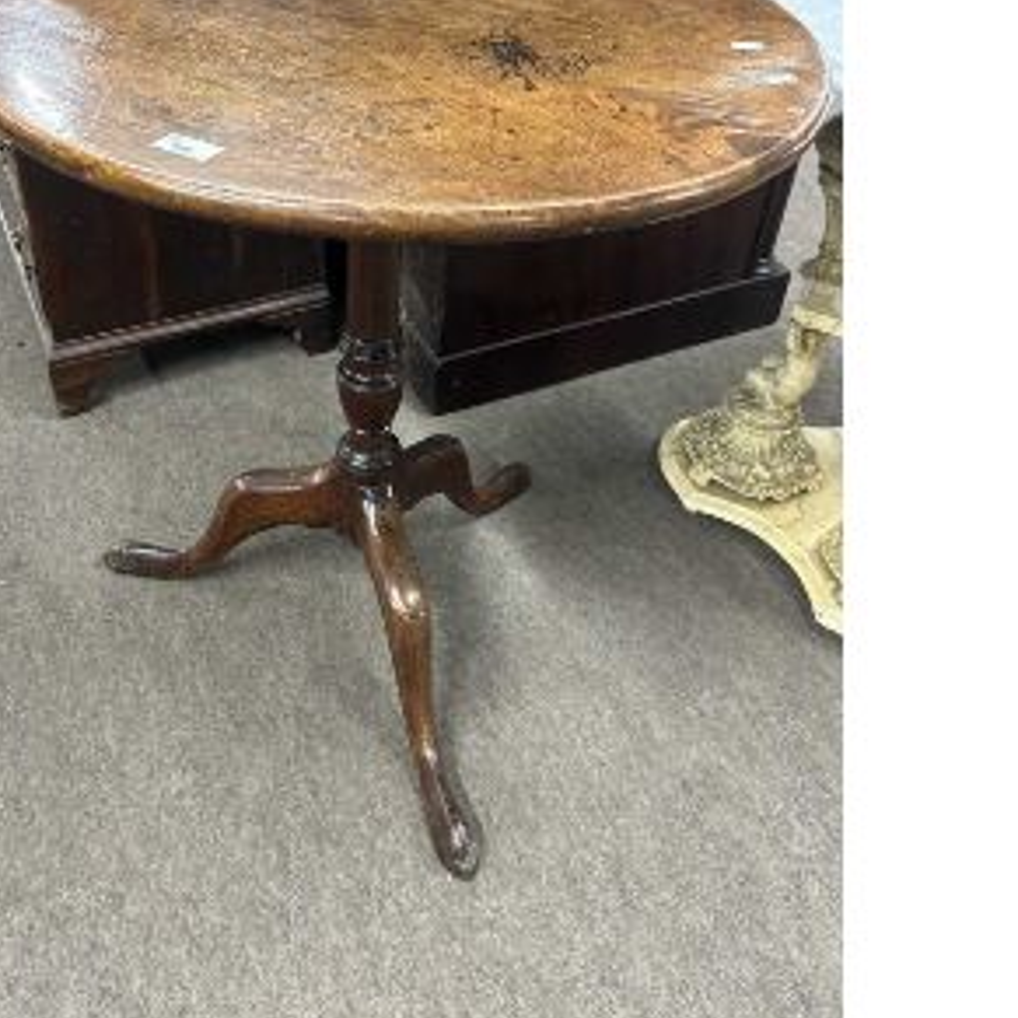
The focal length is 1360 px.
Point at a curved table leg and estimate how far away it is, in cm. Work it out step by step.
Location: (414, 676)
Endpoints: (372, 491), (463, 876)
Span in pixels = sqrt((463 - 372)^2 + (876 - 491)^2) = 396 px
Actual span ≈ 38.3 cm
Depth = focal length * actual span / span in pixels = 1360 * 38.3 / 396 = 131.5 cm
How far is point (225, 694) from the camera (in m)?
1.42
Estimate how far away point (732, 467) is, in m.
1.64
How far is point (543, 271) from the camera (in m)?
1.77
